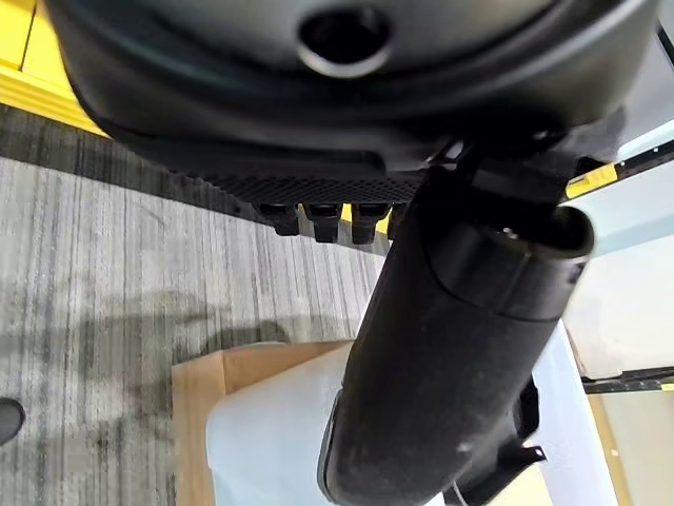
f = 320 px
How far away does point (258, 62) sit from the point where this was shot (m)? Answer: 0.047m from the camera.
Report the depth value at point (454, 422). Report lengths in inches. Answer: Close to 3.4in.
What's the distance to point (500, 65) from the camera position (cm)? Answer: The camera is 4.5cm from point (500, 65).
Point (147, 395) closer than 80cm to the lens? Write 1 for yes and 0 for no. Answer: 1
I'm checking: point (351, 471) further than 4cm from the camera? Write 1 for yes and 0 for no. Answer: 1
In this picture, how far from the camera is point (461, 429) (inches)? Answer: 3.4in.
